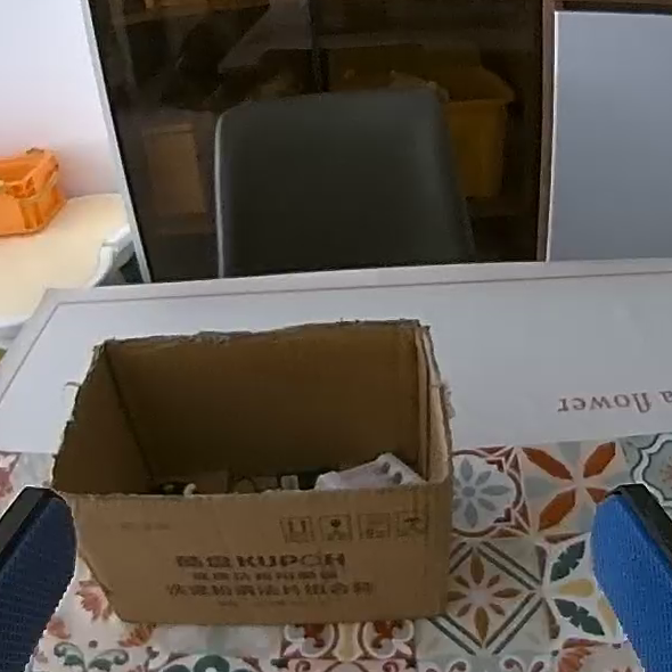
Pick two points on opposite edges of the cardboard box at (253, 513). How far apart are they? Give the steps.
Actual size ≈ 20.0 cm
Opposite edges: (245, 333), (258, 622)
Size in the image = √((258 − 245)² + (622 − 333)²) = 289 px
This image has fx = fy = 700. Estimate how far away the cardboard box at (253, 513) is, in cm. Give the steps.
Depth = focal length × actual size / size in the image = 700 × 20.0 / 289 = 48.4 cm
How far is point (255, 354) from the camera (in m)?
0.492
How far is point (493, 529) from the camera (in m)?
0.505
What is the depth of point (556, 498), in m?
0.521
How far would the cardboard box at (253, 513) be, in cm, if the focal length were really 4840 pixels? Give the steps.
Depth = focal length × actual size / size in the image = 4840 × 20.0 / 289 = 334.9 cm
